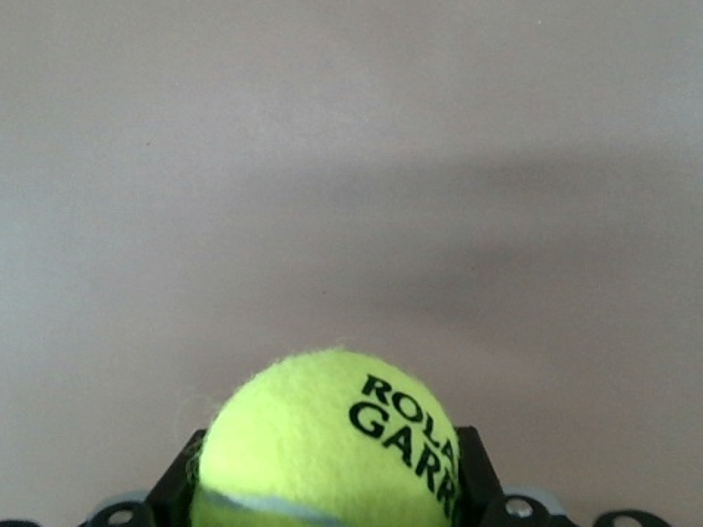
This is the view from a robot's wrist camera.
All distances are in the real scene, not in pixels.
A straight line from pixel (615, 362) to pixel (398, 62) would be 0.27 metres long.
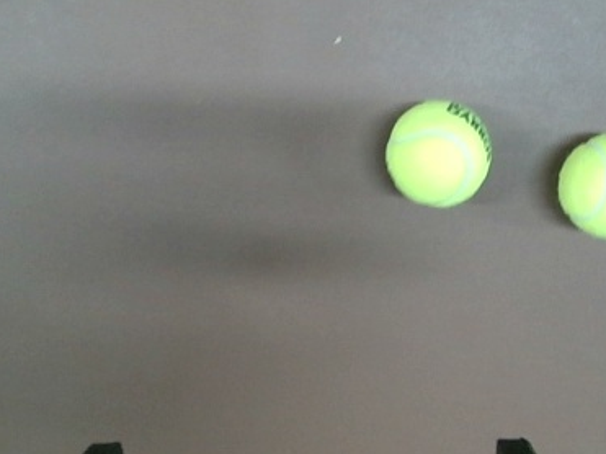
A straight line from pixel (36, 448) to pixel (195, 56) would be 0.34 metres long.
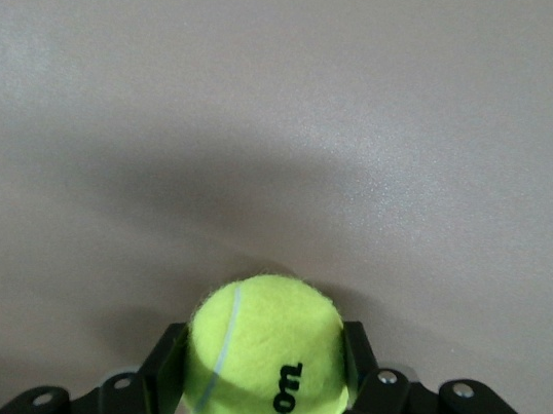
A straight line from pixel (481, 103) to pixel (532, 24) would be 0.04 metres long.
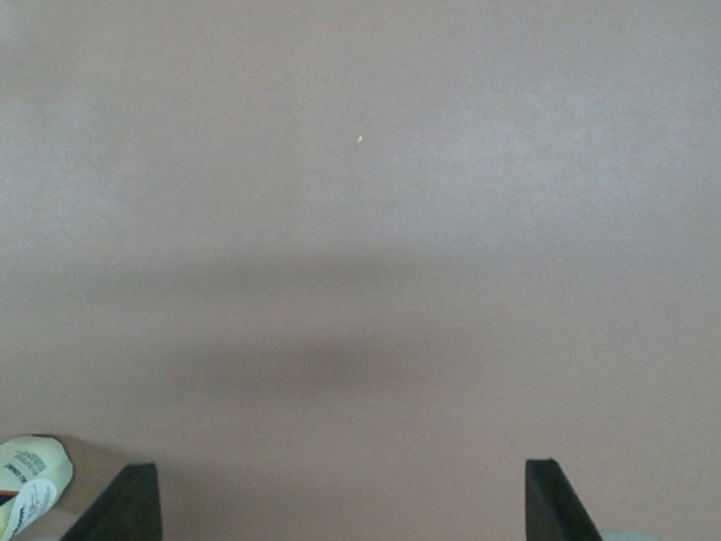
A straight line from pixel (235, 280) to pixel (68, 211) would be 0.17 metres long.
